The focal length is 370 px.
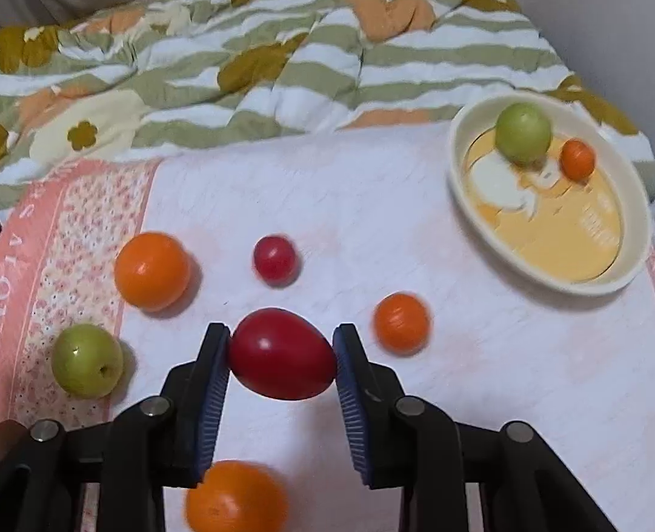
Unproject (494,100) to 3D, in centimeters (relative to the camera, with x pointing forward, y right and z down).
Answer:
(29.1, 15.7, -14.6)

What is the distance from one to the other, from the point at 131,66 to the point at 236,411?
2.824 ft

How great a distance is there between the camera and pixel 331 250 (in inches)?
10.74

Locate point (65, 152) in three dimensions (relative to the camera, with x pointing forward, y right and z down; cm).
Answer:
(58.8, -52.4, -22.5)

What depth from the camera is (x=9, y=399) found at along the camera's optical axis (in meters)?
0.22

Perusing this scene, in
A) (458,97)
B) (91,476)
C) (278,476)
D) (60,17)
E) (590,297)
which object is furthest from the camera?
(60,17)

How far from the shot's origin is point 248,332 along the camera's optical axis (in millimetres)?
106

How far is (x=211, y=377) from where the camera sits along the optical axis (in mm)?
87

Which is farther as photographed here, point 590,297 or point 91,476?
point 590,297

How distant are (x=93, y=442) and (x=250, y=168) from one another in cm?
28.0

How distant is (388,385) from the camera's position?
89 mm

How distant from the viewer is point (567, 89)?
480 mm

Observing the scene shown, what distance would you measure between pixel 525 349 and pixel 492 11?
3.005 feet

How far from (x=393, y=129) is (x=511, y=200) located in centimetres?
13.2

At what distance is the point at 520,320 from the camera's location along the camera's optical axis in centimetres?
23.9

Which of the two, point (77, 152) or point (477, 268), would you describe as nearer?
point (477, 268)

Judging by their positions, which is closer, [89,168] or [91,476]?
[91,476]

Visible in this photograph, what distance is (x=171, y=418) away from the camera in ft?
0.24

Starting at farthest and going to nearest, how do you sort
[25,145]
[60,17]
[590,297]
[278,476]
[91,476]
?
[60,17]
[25,145]
[590,297]
[278,476]
[91,476]

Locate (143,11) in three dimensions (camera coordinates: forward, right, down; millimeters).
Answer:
(791, -509, -736)

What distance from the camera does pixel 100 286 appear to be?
0.885 ft

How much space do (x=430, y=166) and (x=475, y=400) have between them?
0.621 feet

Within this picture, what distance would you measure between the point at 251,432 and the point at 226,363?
5.44 inches
